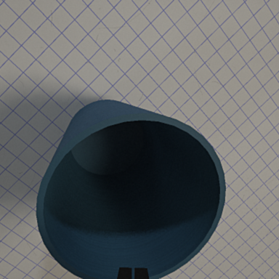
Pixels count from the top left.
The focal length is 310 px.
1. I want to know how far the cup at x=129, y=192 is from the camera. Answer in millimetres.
The cup at x=129, y=192 sits 218 millimeters from the camera.
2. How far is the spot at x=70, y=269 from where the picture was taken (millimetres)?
In this image, the depth of the spot at x=70, y=269 is roughly 143 millimeters.
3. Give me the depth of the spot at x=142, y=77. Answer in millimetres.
The spot at x=142, y=77 lies at roughly 229 millimeters from the camera.
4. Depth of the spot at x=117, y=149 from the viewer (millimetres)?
Along the camera's viewing axis, the spot at x=117, y=149 is 237 millimeters out.
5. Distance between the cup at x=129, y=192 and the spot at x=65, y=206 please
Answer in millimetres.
The cup at x=129, y=192 and the spot at x=65, y=206 sit about 57 millimeters from each other.
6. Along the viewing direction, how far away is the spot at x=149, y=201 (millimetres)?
From where the picture was taken, the spot at x=149, y=201 is about 202 millimeters away.
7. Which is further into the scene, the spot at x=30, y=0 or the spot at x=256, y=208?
Between the spot at x=30, y=0 and the spot at x=256, y=208, the one lying at greater depth is the spot at x=256, y=208.
